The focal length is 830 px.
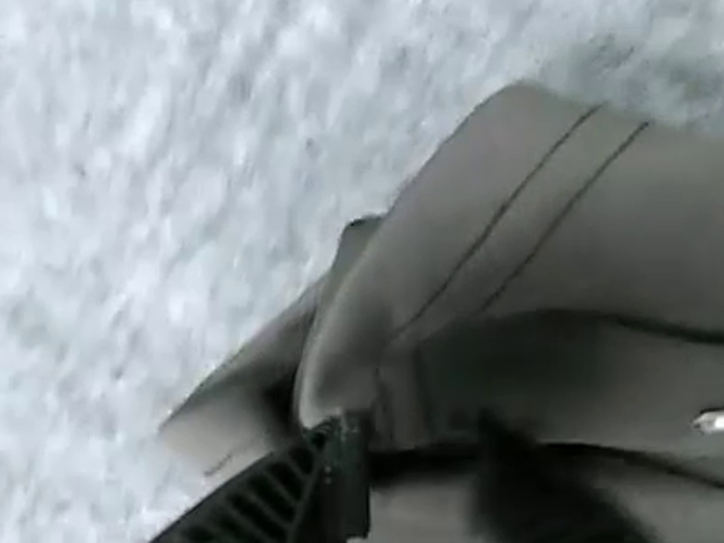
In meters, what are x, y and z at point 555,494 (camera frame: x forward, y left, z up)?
(0.107, -0.025, -0.029)

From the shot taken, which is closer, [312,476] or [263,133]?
[312,476]

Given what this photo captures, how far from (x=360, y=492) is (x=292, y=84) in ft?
0.228

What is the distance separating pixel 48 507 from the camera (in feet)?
0.659

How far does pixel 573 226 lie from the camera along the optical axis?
137mm

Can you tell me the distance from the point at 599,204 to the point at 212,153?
69 millimetres

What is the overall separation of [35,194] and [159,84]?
34mm

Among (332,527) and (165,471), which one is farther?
(165,471)

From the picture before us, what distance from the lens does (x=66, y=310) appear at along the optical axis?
0.562 ft

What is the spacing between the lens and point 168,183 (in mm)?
155

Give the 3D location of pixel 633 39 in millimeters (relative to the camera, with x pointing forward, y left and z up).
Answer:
(136, -44, 38)

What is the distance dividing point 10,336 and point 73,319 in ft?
0.049

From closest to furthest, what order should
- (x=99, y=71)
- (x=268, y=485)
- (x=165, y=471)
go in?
(x=268, y=485) < (x=99, y=71) < (x=165, y=471)

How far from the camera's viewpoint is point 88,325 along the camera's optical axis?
0.173m

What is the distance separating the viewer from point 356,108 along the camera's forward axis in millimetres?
146

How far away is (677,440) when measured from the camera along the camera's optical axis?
0.155 m

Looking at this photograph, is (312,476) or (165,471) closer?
(312,476)

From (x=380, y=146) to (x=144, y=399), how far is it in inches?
3.07

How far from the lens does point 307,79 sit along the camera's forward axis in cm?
14.4

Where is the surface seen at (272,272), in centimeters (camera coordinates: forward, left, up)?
(16.3, 1.7, 0.0)

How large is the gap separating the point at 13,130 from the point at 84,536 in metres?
0.104

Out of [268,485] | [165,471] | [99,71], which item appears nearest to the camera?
[268,485]

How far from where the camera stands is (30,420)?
0.187 m
